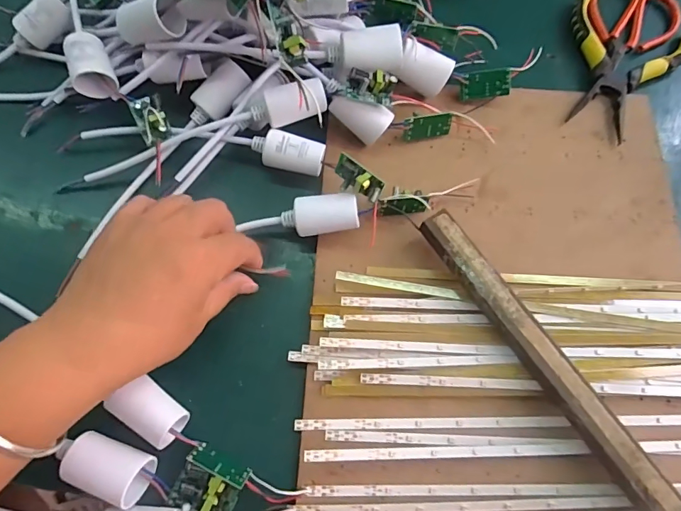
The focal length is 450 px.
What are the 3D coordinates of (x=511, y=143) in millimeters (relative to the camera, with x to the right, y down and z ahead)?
(134, -89, 353)

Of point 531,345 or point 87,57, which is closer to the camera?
point 531,345

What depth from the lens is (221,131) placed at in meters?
0.32

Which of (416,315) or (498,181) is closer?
(416,315)

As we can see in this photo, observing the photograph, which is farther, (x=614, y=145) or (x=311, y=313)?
(x=614, y=145)

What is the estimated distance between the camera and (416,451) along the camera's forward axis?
26.3 cm

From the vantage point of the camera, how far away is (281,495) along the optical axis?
0.860 feet

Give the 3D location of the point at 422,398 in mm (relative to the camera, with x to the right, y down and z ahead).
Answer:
(51, 89, 280)

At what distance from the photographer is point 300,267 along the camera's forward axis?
12.39 inches

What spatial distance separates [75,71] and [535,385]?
37.2cm

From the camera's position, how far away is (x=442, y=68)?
0.34m

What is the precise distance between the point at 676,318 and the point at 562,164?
13.3cm

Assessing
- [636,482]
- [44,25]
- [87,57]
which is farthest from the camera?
[44,25]

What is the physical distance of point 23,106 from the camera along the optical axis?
35.5cm

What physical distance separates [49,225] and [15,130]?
0.299ft

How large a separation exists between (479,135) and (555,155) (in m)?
0.06

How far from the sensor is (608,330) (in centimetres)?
29.4

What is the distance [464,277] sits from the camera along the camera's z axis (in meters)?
0.29

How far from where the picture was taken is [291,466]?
26.8cm

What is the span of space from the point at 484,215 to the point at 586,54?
7.04 inches

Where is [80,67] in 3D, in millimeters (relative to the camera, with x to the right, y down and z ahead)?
(-181, -131, 312)

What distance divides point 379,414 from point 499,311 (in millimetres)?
99

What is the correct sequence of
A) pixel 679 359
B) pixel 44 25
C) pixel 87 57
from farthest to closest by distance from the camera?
1. pixel 44 25
2. pixel 87 57
3. pixel 679 359
